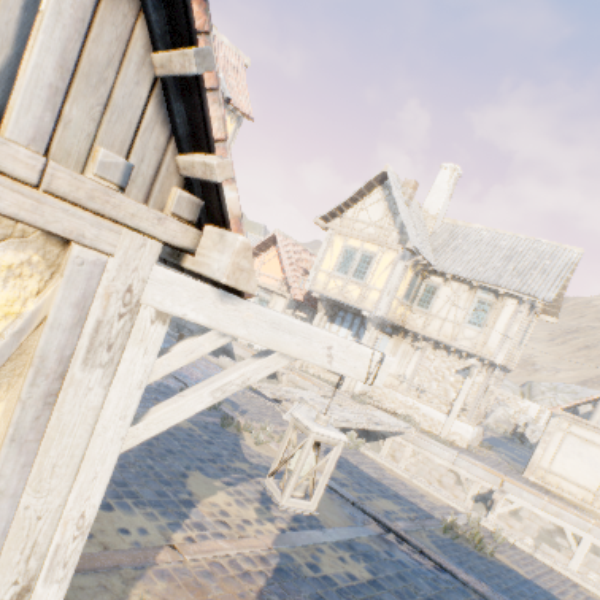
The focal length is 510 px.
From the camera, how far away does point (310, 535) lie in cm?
711

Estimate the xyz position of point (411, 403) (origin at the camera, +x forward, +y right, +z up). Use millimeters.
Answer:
(24670, 5201, -5049)

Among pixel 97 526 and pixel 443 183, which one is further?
pixel 443 183

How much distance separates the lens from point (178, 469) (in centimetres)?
743

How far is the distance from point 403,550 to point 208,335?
715 cm

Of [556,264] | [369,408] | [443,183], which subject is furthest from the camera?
[443,183]

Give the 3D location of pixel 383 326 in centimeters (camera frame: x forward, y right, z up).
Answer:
(2479, 382, -135)

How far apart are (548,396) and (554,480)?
69.4 ft

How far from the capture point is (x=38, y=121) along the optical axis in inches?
70.1

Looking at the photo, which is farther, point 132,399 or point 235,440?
point 235,440

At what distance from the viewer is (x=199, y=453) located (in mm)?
8469

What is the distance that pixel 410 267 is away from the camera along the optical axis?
76.9 feet

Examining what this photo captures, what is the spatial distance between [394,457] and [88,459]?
20.2m

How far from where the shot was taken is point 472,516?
1190cm

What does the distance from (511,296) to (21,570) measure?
23617 millimetres

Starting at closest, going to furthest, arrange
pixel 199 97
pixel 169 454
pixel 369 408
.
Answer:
pixel 199 97
pixel 169 454
pixel 369 408

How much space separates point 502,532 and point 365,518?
14.5 feet

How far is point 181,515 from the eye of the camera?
6.06 m

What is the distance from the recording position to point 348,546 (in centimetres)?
733

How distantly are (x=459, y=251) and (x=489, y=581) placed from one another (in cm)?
1889

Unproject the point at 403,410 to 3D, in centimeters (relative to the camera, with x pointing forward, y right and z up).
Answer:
(2478, 487, -539)

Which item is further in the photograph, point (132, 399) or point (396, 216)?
point (396, 216)

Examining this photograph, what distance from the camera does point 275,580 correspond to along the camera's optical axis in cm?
554
